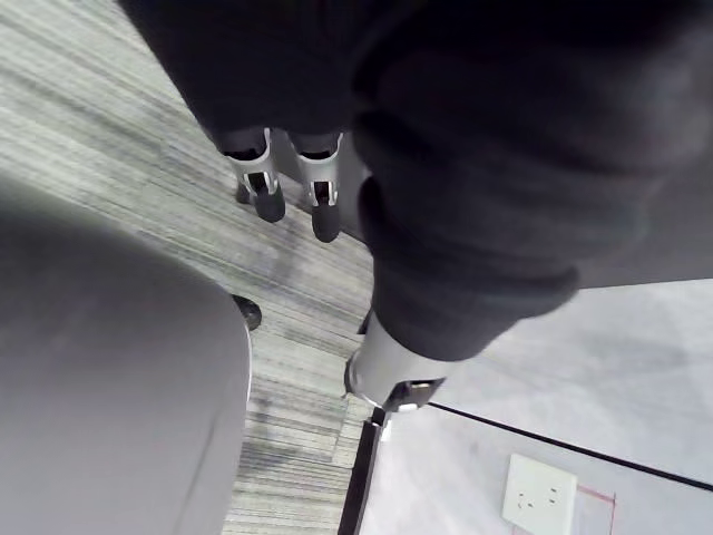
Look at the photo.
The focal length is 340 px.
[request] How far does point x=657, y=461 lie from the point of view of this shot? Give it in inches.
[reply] 13.9in.
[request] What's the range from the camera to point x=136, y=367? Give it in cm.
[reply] 8.4cm.
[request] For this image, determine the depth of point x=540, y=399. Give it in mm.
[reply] 479mm.
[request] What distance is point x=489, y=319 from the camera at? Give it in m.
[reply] 0.067m.
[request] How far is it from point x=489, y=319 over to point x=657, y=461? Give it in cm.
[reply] 44.1cm.
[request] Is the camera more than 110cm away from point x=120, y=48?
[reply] No.
